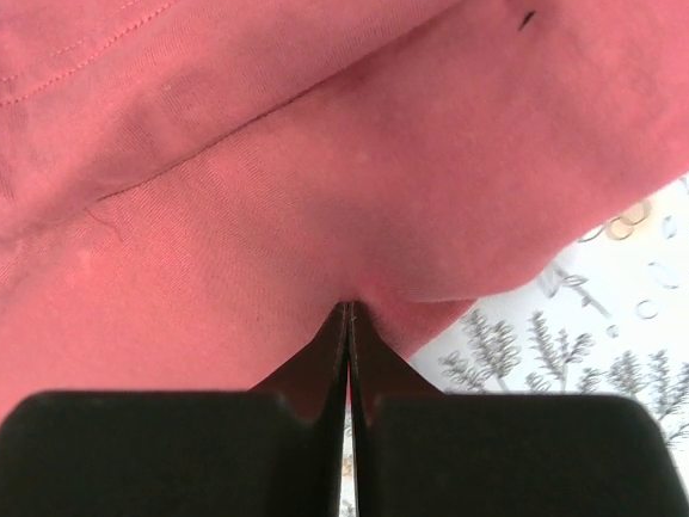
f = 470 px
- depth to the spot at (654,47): 11.3cm
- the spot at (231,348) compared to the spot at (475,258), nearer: the spot at (475,258)
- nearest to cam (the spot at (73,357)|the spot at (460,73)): the spot at (460,73)
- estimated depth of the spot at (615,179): 12.4cm
